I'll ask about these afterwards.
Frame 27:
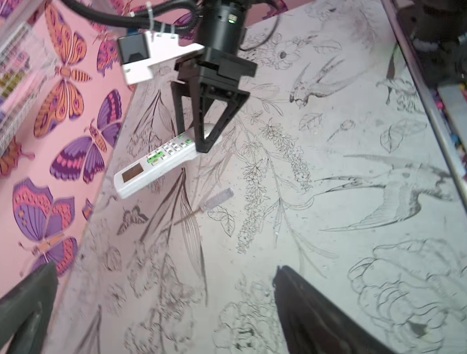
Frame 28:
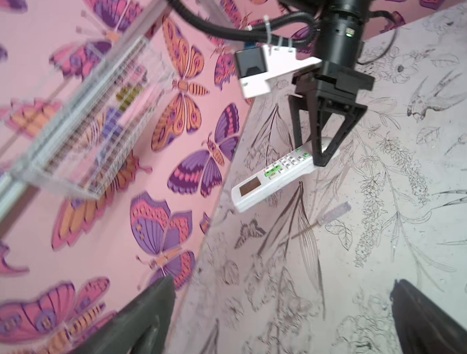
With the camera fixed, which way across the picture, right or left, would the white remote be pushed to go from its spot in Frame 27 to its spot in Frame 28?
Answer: Right
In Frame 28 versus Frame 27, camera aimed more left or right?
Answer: Left
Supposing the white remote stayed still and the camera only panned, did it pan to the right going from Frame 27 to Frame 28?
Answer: No
